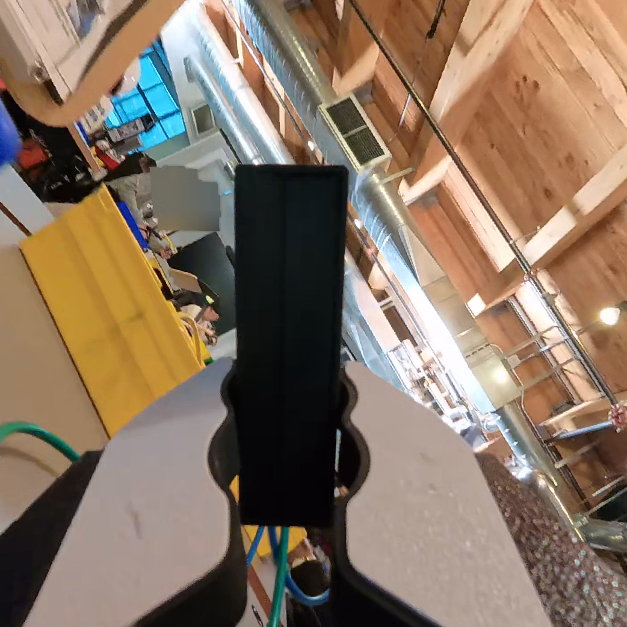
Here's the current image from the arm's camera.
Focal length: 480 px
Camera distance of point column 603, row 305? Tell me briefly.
Point column 603, row 305 sits 3.646 meters from the camera.
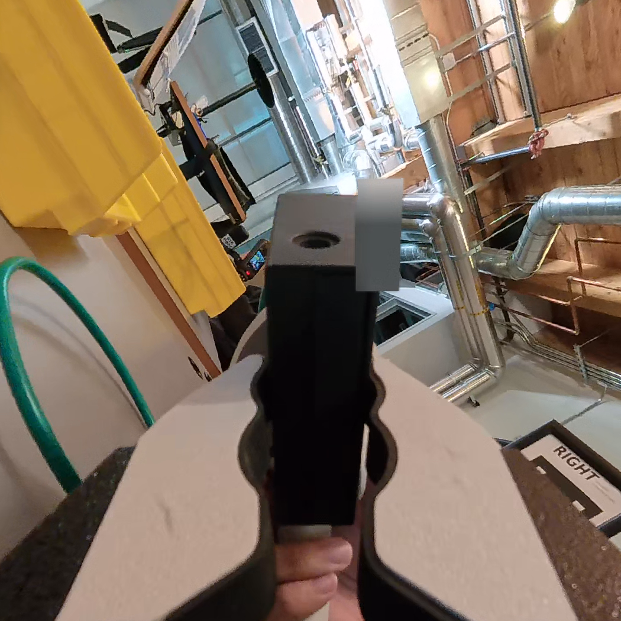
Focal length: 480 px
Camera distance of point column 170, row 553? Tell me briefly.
Point column 170, row 553 sits 0.066 meters from the camera.
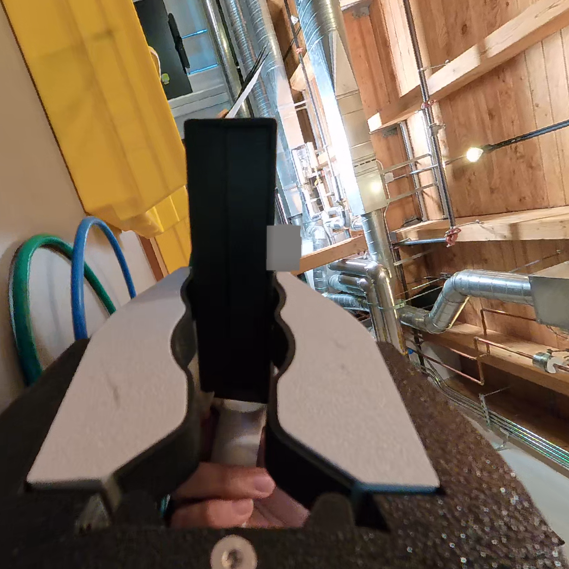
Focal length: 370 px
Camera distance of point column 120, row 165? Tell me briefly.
Point column 120, row 165 sits 0.322 meters from the camera.
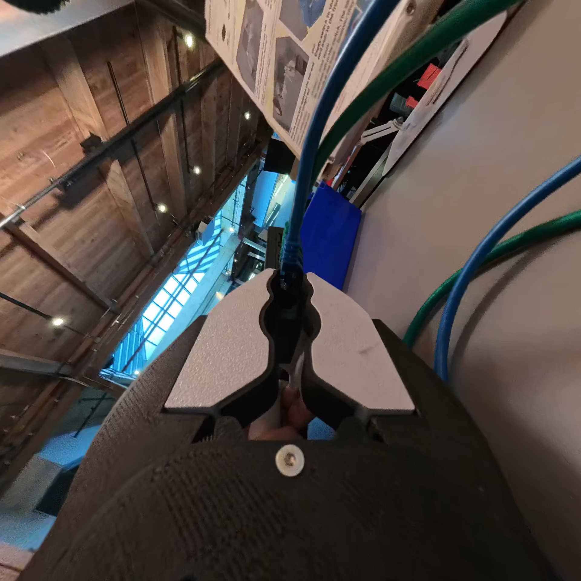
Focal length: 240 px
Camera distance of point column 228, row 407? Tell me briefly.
Point column 228, row 407 sits 0.064 meters from the camera.
